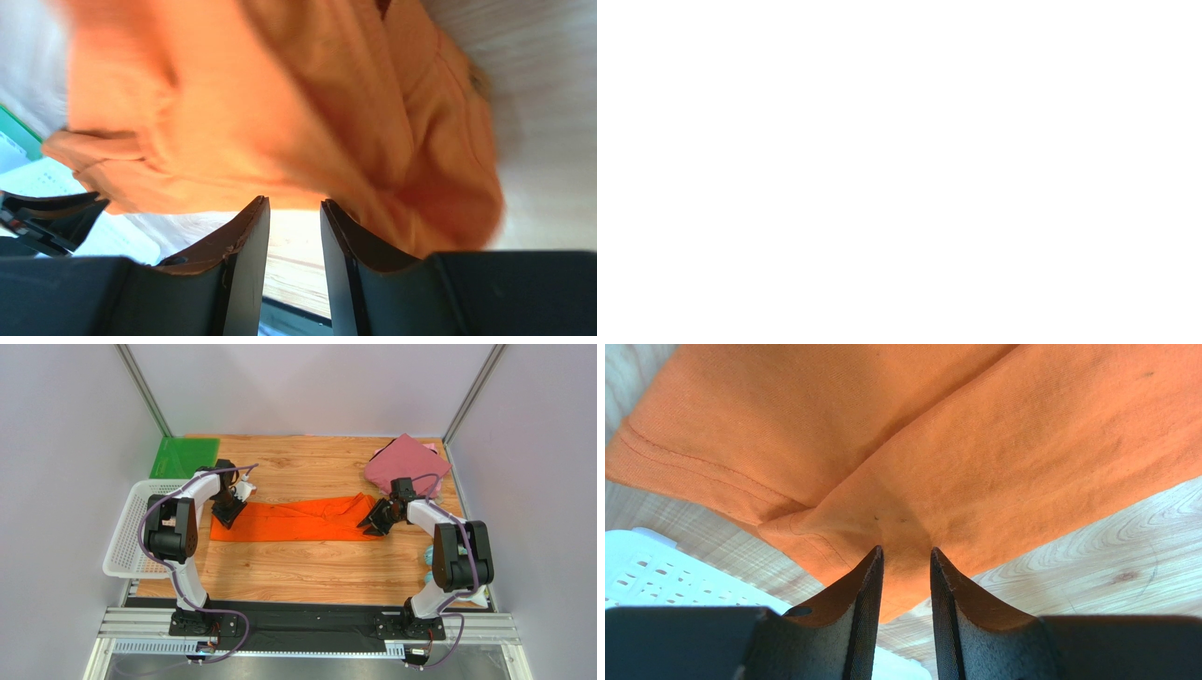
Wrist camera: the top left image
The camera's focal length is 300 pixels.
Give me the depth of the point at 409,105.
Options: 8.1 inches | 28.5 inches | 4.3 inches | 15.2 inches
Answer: 4.3 inches
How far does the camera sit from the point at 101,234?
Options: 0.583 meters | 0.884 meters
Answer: 0.583 meters
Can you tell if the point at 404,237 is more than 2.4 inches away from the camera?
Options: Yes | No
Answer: Yes
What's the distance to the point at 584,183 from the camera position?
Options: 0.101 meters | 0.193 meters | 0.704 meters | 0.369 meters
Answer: 0.101 meters
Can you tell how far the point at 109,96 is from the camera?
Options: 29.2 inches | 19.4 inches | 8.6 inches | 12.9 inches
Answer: 8.6 inches
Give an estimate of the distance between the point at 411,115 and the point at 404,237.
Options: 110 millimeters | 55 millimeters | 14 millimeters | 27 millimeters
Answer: 55 millimeters
